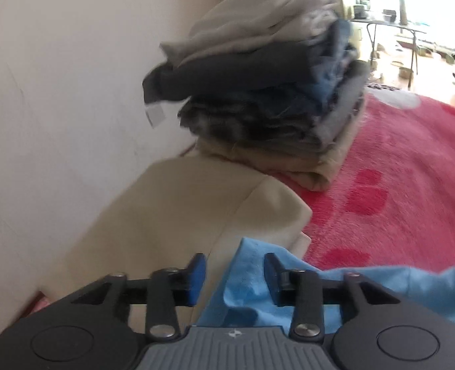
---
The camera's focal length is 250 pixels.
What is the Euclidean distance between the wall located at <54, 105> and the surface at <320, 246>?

95.7 centimetres.

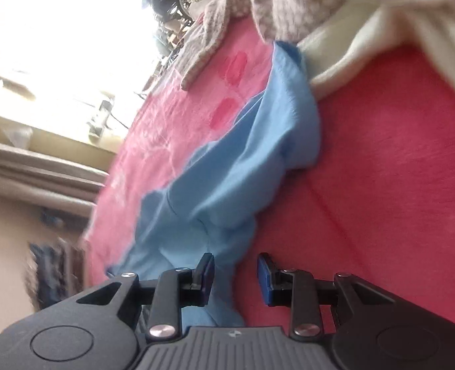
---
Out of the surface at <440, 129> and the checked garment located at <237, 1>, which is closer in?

The surface at <440, 129>.

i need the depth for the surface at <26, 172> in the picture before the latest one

70.0 centimetres.

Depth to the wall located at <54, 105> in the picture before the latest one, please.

71.8 centimetres.

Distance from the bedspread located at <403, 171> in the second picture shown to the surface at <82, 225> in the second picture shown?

188.6 centimetres.

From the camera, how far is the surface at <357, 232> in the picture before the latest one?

23.0 centimetres.

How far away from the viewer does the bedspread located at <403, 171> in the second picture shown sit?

9.9 centimetres.

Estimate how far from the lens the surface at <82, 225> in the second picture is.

156.4 centimetres.

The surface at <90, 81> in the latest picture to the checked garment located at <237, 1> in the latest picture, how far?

260.3 centimetres.

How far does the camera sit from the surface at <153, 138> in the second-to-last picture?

111.1 centimetres.

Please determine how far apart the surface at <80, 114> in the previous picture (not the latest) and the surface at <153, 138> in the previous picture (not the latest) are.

37.9 centimetres.

